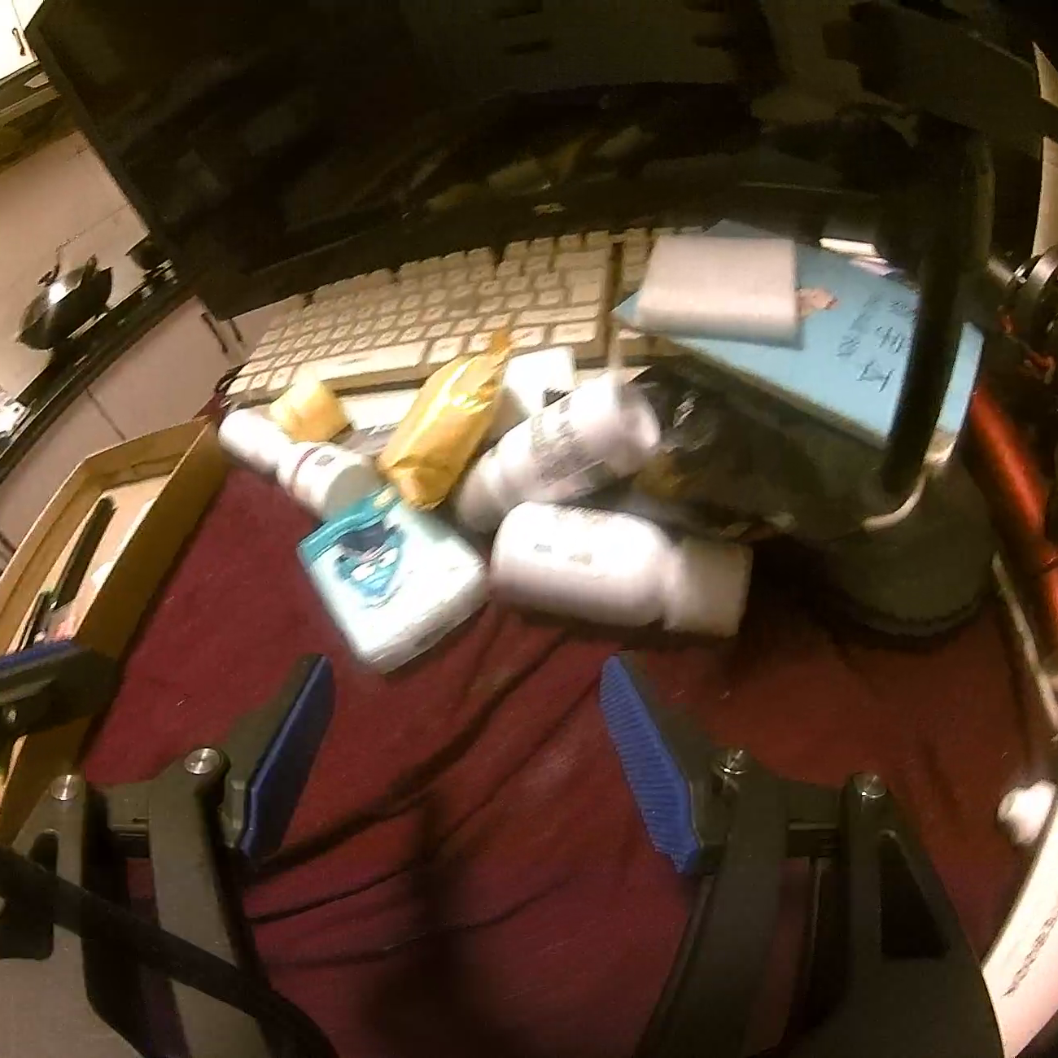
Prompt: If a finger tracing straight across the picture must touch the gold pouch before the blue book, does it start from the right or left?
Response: left

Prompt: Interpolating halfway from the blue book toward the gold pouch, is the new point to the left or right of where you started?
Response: left

